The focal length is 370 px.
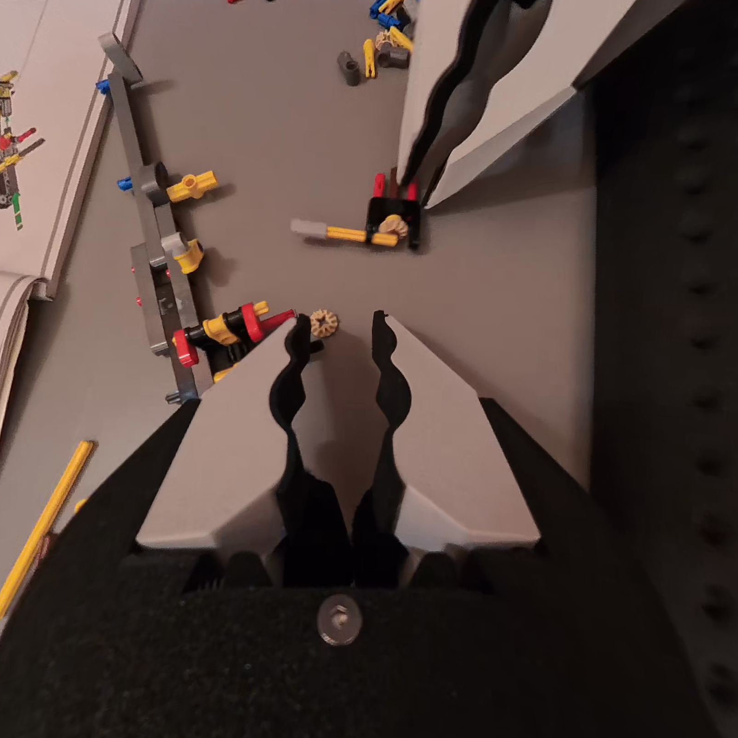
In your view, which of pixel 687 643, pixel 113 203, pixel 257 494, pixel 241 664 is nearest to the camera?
pixel 241 664

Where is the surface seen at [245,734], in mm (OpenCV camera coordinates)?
(-14, 40, 40)

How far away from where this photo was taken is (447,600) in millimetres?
53

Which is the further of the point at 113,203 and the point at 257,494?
the point at 113,203

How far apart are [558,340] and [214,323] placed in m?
0.141

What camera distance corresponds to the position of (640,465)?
13.5 centimetres

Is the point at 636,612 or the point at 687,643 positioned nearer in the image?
the point at 636,612

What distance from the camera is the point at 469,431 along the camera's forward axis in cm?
8.8

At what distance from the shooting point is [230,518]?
6.5cm

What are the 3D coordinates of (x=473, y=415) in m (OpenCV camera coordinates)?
(0.025, 0.011, 0.092)

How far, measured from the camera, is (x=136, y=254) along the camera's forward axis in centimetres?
16.3

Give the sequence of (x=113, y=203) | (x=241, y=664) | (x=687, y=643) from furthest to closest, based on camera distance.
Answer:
(x=113, y=203), (x=687, y=643), (x=241, y=664)

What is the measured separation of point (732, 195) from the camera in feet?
0.504

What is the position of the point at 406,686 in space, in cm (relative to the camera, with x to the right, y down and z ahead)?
(0.4, 3.8, 4.5)

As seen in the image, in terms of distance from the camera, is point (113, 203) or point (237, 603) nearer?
point (237, 603)

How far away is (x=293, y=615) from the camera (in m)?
0.050

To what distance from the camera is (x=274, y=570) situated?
13.8 cm

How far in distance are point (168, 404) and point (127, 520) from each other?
4.04 inches

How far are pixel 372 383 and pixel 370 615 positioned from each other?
0.110m

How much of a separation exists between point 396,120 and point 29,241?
0.192 metres

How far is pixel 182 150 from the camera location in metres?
0.185

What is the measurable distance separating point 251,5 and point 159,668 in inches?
11.81

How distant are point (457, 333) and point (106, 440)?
0.158 m
